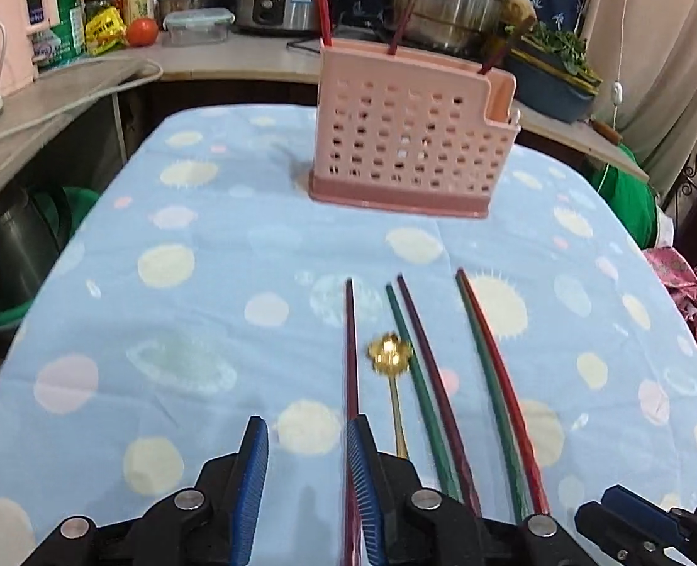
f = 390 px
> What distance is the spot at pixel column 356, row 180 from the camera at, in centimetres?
34.5 cm from the camera.
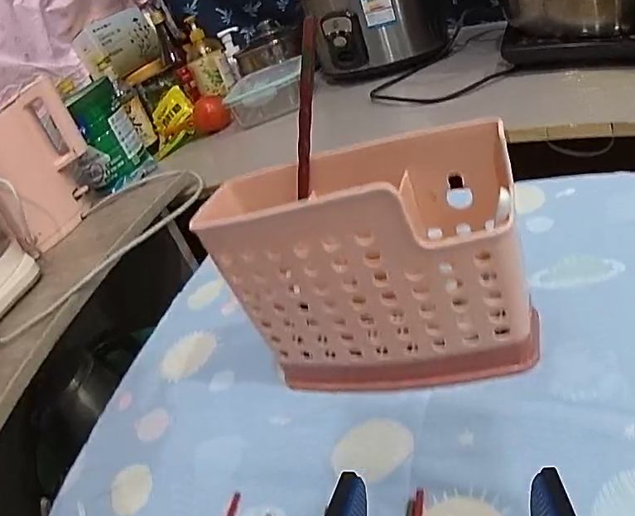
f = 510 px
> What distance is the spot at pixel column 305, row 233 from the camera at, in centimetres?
27.8 cm from the camera.
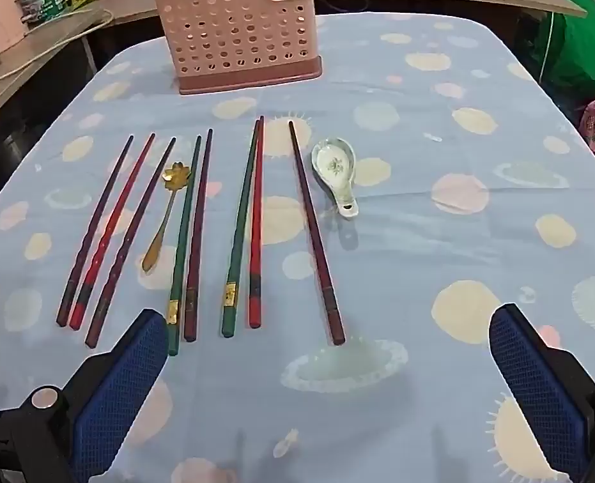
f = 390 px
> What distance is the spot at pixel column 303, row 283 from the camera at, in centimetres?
27.1 cm from the camera.
